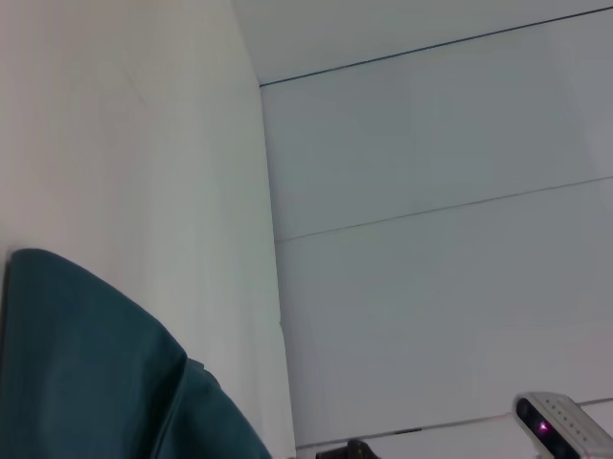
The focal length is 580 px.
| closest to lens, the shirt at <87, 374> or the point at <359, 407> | The shirt at <87, 374> |
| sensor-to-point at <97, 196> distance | 39.3 centimeters |
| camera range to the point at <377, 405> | 95.8 centimeters |
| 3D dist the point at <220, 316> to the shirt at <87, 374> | 32.5 centimeters |
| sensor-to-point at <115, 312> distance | 35.7 centimeters |
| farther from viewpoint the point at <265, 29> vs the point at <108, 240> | The point at <265, 29> |
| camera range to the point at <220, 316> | 63.5 centimeters |
